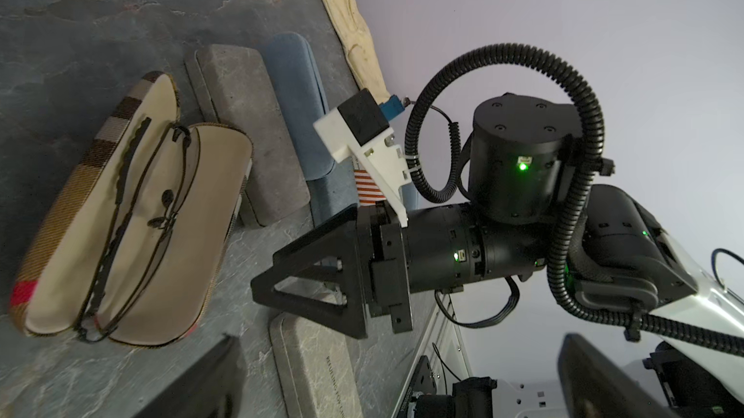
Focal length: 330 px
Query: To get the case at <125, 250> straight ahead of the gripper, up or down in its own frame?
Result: down
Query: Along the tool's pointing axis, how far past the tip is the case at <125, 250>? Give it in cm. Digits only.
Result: 9.0
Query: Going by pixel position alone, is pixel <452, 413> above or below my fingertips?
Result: below
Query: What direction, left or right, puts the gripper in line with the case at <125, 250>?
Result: left
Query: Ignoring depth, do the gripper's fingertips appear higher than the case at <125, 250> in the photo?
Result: no
